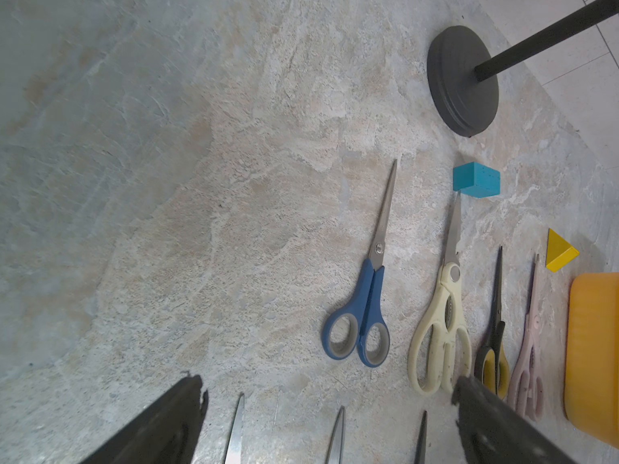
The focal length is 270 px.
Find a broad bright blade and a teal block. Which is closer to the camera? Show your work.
Broad bright blade: pixel (377, 245), depth ≈ 23.4 cm
Teal block: pixel (477, 180), depth ≈ 28.0 cm
Depths: 23.4 < 28.0
Closer to the camera: broad bright blade
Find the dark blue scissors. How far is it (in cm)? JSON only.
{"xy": [361, 309], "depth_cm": 21.5}
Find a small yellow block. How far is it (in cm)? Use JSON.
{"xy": [560, 252], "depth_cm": 39.3}
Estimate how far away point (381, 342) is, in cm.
23.0
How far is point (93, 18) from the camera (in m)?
0.147
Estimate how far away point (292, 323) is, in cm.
19.5
